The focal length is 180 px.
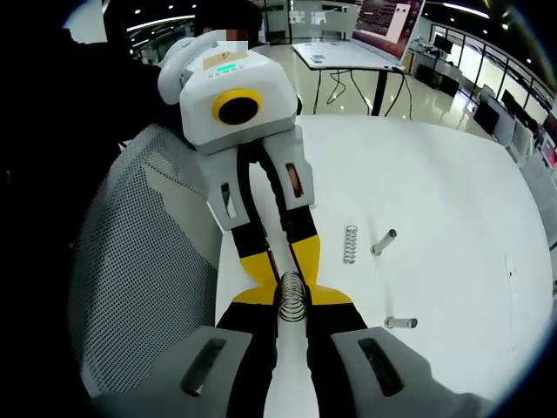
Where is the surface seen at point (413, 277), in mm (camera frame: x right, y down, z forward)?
(181, 99, 200)

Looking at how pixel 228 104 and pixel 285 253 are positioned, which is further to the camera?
pixel 285 253

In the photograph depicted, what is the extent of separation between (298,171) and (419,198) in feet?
0.88

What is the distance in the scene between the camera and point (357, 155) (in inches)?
13.22

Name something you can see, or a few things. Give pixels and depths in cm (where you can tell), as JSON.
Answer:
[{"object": "grey mesh chair", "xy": [147, 261]}, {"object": "pin", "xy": [383, 242], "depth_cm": 19.7}, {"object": "spring", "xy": [292, 296], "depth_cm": 11.7}]

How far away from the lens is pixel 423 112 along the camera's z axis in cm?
181.0

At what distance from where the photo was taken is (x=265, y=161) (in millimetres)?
143

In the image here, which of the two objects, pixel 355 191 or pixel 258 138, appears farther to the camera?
pixel 355 191

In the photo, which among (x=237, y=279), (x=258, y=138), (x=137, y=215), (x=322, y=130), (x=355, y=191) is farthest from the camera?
(x=322, y=130)

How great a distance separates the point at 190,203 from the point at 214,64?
0.733 feet

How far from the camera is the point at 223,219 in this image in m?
0.13

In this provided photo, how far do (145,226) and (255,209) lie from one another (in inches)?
5.95

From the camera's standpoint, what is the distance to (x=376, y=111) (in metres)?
0.64

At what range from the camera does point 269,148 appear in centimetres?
13.1

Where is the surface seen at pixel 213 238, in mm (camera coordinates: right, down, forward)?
(-118, 51, 284)

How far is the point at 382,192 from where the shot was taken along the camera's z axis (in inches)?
11.14

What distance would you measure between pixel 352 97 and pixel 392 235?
212.1cm

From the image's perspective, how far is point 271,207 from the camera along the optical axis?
0.941ft
